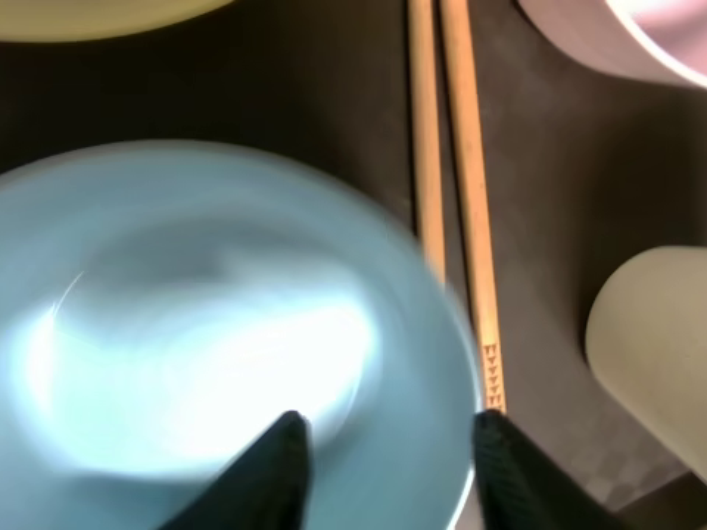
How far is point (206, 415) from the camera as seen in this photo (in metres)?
0.137

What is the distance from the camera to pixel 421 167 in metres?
0.134

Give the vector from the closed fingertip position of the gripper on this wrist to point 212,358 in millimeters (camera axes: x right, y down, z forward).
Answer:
(-44, -8, 38)

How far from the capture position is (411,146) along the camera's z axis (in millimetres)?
137

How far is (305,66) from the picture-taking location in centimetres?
12.7

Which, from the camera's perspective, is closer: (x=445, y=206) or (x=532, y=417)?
(x=445, y=206)

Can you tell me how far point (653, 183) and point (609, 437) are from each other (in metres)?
0.096

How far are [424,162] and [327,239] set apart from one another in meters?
0.037

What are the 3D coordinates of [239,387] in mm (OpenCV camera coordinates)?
(-32, 35, 137)

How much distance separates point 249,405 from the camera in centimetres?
13.9

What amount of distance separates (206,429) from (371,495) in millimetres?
50

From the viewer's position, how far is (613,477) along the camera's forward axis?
17.9 centimetres

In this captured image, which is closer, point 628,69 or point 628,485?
point 628,69

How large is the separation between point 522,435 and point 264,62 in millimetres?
107

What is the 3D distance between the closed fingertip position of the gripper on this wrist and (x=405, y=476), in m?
0.030

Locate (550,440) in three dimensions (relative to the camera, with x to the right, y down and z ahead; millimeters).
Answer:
(72, 64, 169)

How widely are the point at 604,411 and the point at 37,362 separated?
0.180m

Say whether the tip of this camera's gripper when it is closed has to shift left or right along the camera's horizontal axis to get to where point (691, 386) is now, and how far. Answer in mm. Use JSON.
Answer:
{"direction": "right", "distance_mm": 80}

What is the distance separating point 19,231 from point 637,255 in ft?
0.575

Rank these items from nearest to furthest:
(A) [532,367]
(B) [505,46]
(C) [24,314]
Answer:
1. (C) [24,314]
2. (B) [505,46]
3. (A) [532,367]

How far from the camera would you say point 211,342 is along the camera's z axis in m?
0.132

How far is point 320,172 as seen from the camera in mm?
134

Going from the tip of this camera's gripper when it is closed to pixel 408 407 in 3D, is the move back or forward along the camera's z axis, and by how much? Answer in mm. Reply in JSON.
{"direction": "forward", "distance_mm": 27}

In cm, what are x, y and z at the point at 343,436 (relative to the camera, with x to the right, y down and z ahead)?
(-0.3, 4.9, 13.8)

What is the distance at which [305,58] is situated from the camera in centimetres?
12.7

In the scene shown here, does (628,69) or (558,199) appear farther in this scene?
(558,199)

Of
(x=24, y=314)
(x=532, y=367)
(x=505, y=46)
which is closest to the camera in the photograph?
(x=24, y=314)
